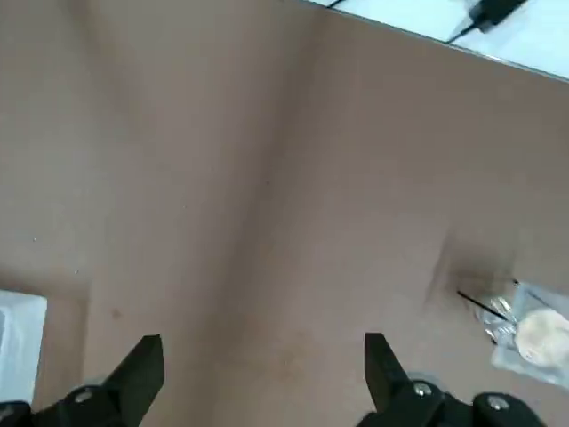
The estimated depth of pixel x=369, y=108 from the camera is 59.7 cm.
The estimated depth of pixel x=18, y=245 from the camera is 61.3 cm.
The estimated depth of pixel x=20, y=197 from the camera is 60.8 cm.
